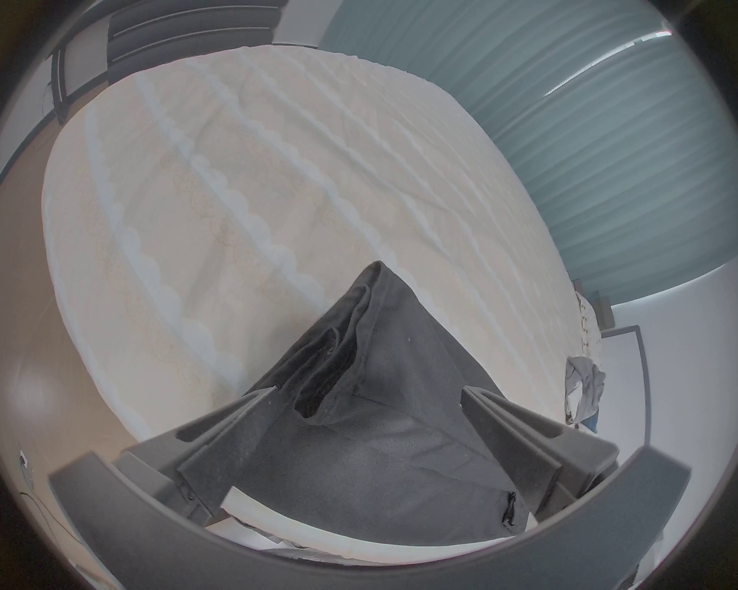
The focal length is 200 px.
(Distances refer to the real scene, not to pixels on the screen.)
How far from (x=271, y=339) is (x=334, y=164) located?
17.6cm

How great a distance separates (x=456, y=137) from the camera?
16.88 inches

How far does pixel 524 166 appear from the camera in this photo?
3.139 feet

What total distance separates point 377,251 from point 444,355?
115 millimetres

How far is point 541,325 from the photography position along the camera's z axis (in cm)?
37.1

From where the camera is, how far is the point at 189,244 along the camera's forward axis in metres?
0.103

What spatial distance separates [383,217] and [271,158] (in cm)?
12.0

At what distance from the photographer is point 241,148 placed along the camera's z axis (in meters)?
0.134

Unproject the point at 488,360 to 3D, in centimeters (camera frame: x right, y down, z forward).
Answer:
(15.5, 8.3, 22.6)

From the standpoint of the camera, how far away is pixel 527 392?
0.892 ft

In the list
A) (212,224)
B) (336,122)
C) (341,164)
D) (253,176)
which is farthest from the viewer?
(336,122)

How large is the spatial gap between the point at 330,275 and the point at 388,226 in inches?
3.33

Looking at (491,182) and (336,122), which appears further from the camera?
(491,182)

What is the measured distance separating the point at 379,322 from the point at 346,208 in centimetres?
10.6

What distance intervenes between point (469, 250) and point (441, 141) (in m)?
0.283

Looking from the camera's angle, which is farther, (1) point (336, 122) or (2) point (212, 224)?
(1) point (336, 122)

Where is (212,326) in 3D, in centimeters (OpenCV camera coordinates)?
(-9.4, 1.9, 10.2)

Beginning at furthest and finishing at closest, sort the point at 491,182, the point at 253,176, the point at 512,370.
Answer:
the point at 491,182 → the point at 512,370 → the point at 253,176

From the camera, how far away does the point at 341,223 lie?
16.7 centimetres

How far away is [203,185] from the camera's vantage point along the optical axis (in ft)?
0.369

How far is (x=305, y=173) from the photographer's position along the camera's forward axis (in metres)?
0.160

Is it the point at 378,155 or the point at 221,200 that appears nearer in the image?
the point at 221,200

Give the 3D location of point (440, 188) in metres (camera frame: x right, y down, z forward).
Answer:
(0.112, -0.166, 0.275)
